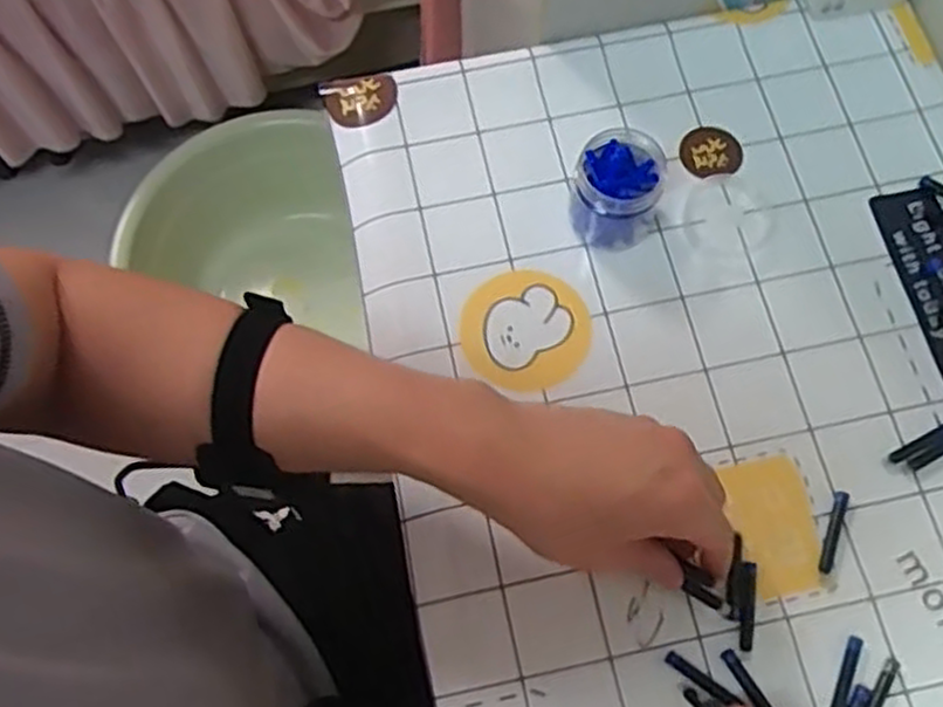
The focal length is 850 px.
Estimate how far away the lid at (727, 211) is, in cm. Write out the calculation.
Edges: (682, 219), (772, 219)
Physical size ≈ 5.7 cm
Size in the image = 772 - 682 = 90 px
Distance from the camera = focal length · physical size / size in the image = 850 · 5.7 / 90 = 53.8 cm
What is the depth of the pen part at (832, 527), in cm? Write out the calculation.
Edges: (843, 491), (823, 575)
Physical size ≈ 4.8 cm
Size in the image = √((843 - 823)² + (575 - 491)²) = 86 px
Distance from the camera = focal length · physical size / size in the image = 850 · 4.8 / 86 = 47.4 cm
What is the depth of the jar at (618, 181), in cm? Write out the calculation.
Edges: (617, 128), (617, 249)
Physical size ≈ 7.3 cm
Size in the image = 249 - 128 = 121 px
Distance from the camera = focal length · physical size / size in the image = 850 · 7.3 / 121 = 51.3 cm
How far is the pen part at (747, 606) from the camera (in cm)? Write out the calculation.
Edges: (748, 561), (744, 652)
Physical size ≈ 4.8 cm
Size in the image = √((748 - 744)² + (652 - 561)²) = 91 px
Distance from the camera = focal length · physical size / size in the image = 850 · 4.8 / 91 = 44.8 cm
